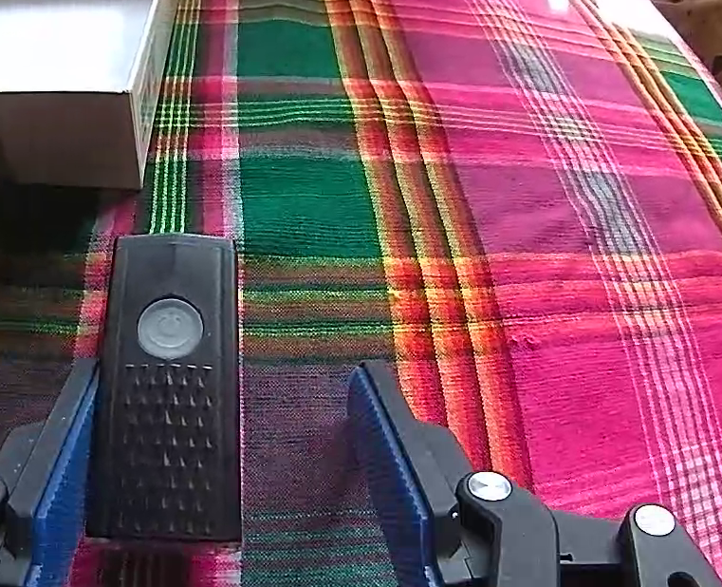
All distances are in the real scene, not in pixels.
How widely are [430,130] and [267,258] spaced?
0.075 meters

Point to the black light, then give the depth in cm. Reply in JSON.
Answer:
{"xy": [171, 380], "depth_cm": 10.3}

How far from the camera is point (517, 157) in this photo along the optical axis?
18.9cm

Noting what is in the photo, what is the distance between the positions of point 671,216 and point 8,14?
264 millimetres

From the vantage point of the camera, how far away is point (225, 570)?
10.6 centimetres

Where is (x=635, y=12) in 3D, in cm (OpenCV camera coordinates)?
(17.1, -15.4, 28.9)

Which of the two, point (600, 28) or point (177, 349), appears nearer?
point (177, 349)

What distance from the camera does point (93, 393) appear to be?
0.323ft

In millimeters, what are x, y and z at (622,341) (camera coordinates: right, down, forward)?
(76, 15, 157)

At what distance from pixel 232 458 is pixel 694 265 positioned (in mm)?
166

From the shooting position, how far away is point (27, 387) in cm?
11.4

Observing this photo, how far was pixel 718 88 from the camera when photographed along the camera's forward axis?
263mm

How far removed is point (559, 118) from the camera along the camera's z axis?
8.15 inches

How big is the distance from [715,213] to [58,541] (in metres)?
0.235

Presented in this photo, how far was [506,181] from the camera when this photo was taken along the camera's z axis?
18.1cm

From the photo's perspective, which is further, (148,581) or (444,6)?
(444,6)

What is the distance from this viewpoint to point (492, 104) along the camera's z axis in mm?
202
